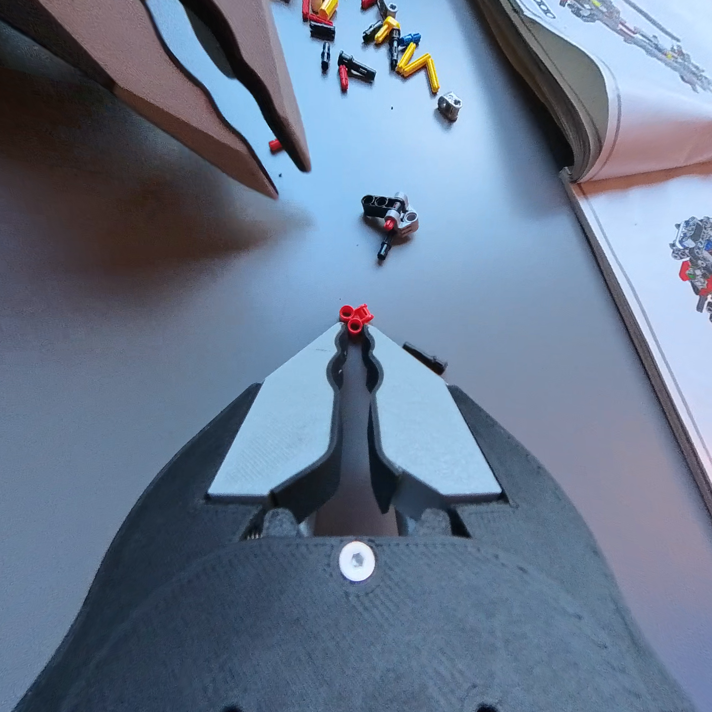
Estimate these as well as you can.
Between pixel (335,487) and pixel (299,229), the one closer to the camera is pixel (335,487).
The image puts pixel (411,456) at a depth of 7.2 centimeters.
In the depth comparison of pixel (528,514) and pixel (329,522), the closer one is pixel (528,514).
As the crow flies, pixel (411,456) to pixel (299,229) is 13.8 centimeters.
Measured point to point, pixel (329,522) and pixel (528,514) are 9.8 centimeters apart.
